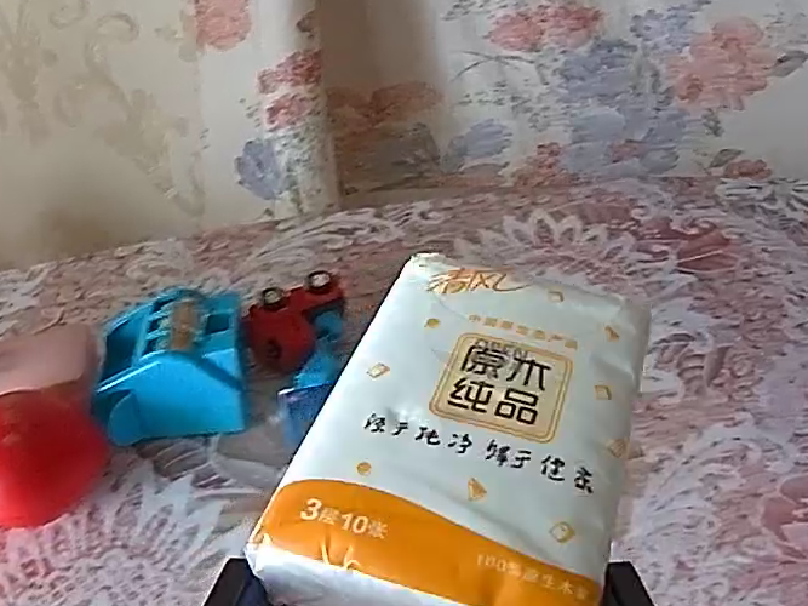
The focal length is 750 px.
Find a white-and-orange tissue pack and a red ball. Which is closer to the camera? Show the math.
White-and-orange tissue pack: at (441, 512), depth ≈ 10.5 cm
Red ball: at (38, 452), depth ≈ 28.4 cm
Depths: 10.5 < 28.4
Closer to the camera: white-and-orange tissue pack
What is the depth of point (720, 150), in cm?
76.4
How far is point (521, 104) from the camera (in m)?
0.688
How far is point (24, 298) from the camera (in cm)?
42.5
